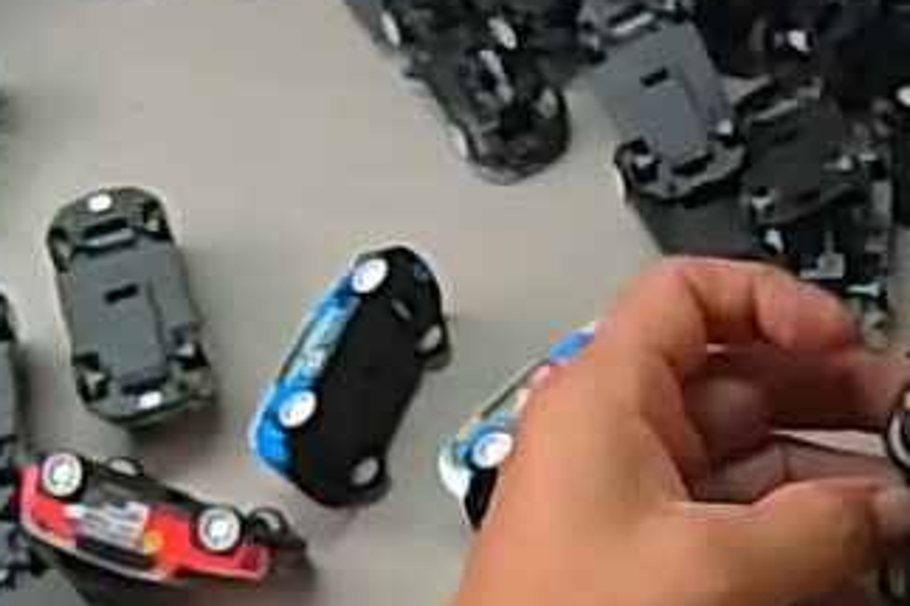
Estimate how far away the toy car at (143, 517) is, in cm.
37.5
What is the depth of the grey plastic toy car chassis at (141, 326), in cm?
41.3
